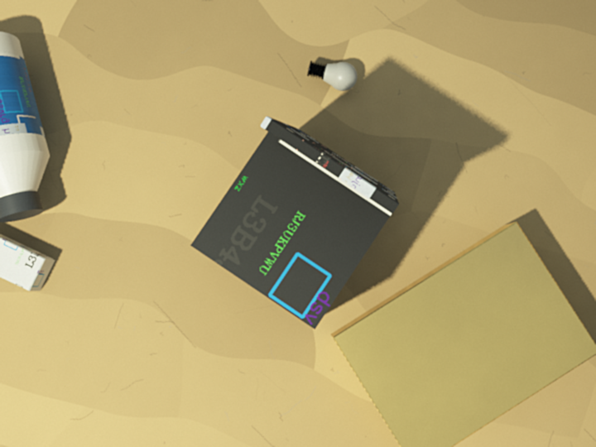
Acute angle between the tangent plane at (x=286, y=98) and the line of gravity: 90°
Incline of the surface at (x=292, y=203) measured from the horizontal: 0°
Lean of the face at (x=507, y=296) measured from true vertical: 90°
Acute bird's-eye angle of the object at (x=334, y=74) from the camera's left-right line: 14°
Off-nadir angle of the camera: 5°
